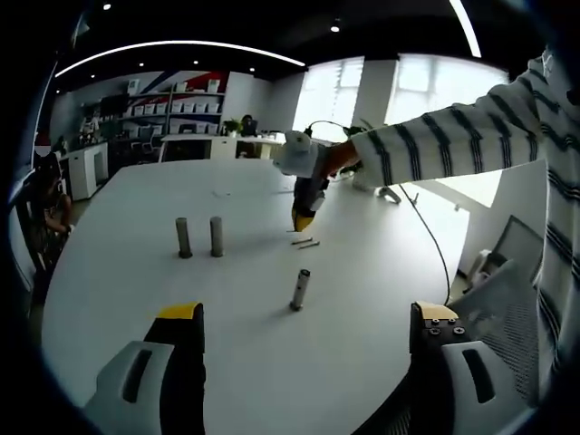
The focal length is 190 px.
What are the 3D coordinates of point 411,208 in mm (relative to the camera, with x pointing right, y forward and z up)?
(534, 837, 63)

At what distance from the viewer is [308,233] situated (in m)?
0.43

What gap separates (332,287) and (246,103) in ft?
18.47

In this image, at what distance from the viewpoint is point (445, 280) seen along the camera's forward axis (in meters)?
0.34

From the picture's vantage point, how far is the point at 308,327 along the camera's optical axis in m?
0.21

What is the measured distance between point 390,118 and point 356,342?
2.92 metres

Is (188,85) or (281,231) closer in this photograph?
(281,231)

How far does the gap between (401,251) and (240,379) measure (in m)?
0.43

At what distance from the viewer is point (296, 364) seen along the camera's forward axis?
163mm

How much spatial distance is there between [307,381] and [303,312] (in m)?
0.10

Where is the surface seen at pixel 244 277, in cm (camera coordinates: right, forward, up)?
(-8.8, 26.7, -8.4)

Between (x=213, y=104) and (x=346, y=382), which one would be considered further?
(x=213, y=104)

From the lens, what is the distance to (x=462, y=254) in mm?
1714

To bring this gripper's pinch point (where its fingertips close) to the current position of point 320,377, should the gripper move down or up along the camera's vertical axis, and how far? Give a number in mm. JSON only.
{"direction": "down", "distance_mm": 106}

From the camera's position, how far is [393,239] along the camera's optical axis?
0.48 meters

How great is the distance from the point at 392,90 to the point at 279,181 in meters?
2.61

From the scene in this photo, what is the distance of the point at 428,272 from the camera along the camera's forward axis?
0.36 m

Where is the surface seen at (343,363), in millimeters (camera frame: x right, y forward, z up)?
(45, 170, -161)

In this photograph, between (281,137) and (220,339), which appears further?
(281,137)

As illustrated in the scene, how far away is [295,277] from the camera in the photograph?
0.29 m

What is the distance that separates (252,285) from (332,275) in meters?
0.13

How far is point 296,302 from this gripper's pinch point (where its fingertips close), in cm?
12.0

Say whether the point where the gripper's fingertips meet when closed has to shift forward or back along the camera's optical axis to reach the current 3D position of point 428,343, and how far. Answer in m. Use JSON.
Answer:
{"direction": "back", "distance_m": 0.057}

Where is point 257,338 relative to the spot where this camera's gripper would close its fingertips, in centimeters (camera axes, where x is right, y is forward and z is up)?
(-5.5, 6.8, -7.4)

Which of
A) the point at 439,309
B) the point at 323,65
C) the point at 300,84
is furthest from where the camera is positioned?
the point at 300,84

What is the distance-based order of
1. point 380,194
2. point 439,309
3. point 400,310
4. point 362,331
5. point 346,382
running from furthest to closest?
point 380,194
point 400,310
point 362,331
point 346,382
point 439,309

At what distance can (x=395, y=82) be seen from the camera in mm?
2028
